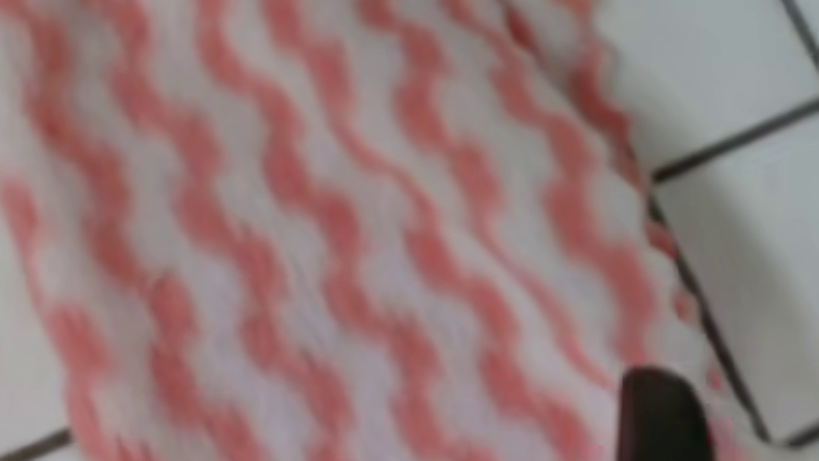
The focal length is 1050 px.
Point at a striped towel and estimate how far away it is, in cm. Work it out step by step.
Position in the image: (301, 159)
Opposite edges: (16, 245), (609, 51)
Size in pixels = sqrt((609 - 16)**2 + (245 - 51)**2) = 624 px
Real size ~ 10.4 cm
Depth = focal length * real size / size in pixels = 1050 * 10.4 / 624 = 17.5 cm
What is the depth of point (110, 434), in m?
0.166
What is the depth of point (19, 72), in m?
0.170
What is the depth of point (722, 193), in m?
0.185
